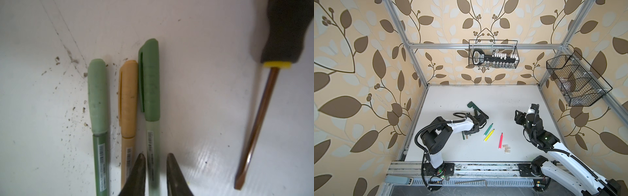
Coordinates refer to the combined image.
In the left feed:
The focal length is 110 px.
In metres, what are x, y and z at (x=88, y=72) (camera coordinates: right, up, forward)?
(-0.056, 0.019, 0.090)

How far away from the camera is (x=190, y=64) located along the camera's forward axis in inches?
3.49

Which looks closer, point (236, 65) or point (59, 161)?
point (236, 65)

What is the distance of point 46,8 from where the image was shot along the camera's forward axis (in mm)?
98

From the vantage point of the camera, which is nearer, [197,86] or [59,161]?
[197,86]

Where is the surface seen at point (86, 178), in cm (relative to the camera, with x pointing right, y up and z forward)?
(-7.2, -7.7, 11.1)

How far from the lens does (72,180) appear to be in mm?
113

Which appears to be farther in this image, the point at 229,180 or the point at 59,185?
the point at 59,185

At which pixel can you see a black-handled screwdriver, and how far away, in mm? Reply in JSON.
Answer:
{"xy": [287, 34], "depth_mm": 65}

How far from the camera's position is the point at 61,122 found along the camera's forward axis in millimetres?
108

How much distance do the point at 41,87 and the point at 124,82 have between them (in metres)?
0.089

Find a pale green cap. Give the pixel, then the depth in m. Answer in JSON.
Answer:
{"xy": [98, 94], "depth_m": 0.090}

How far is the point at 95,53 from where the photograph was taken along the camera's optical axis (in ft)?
0.318

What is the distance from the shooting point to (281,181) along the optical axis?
0.090 m

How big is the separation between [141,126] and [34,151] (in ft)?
0.391

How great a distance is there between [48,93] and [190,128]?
0.137 m

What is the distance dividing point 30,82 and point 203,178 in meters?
0.184

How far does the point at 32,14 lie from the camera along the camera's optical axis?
0.328 ft

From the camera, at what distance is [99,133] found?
0.304 ft
